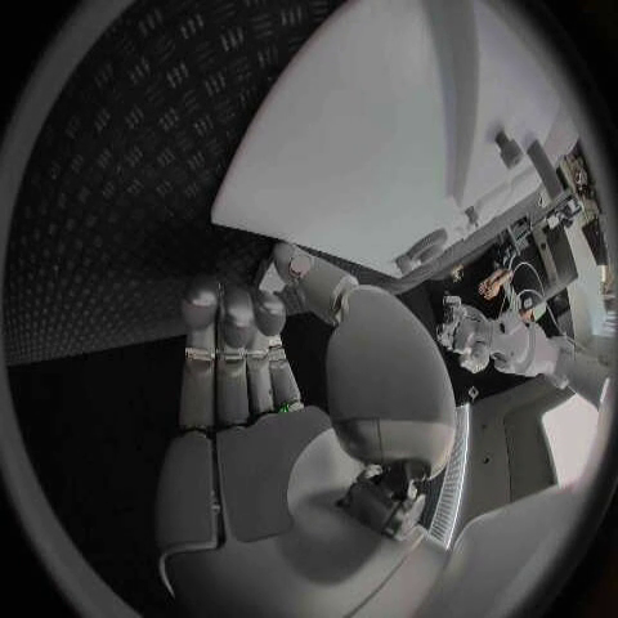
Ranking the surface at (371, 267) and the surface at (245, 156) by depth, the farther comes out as the surface at (371, 267).
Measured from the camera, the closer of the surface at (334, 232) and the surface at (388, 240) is the surface at (334, 232).
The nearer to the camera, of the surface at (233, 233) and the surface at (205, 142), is the surface at (205, 142).
